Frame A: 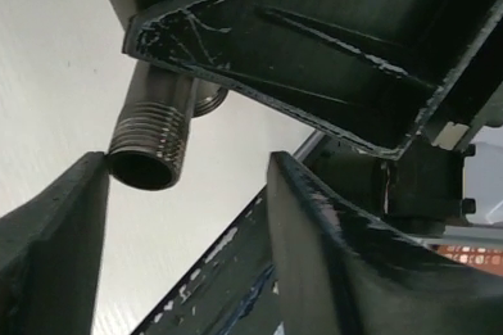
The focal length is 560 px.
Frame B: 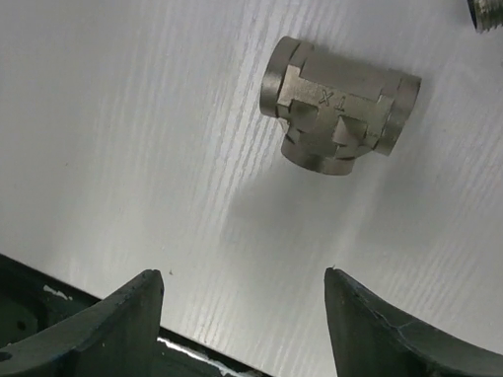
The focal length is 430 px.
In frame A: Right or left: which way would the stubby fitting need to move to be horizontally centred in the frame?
right
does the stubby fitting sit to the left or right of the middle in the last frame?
right
